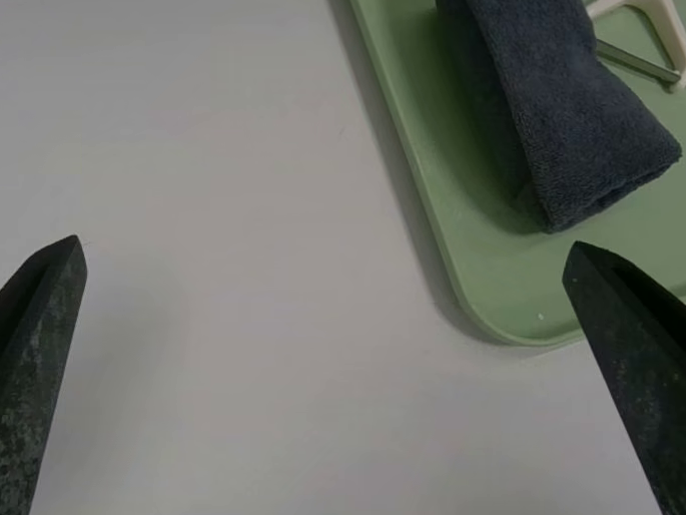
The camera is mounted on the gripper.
Q: how far away is the spot at <330, 187> from the camera in this shot
Reply in plain English.
A: Close to 29 cm.
Q: how far away is the spot at <423, 376> from the camera in this shot
Reply in plain English.
A: Close to 28 cm.
Q: how far away is the spot at <187, 128> from the camera in this shot
Reply in plain English.
A: Close to 28 cm.
Q: how far away is the spot at <544, 163> from the camera in this shot
Reply in plain English.
A: Close to 27 cm.
Q: how far away is the spot at <495, 148> from the camera in this shot
Reply in plain English.
A: Close to 30 cm.
Q: how far away is the spot at <197, 113> from the camera in this shot
Reply in plain English.
A: Close to 29 cm.
Q: Estimate the camera's range to the spot at <468, 251>. Reply in plain English.
A: Depth: 30 cm.
Q: Between the spot at <468, 251> and the spot at <423, 376>, how far is it? Reply in plain English.
A: 6 cm
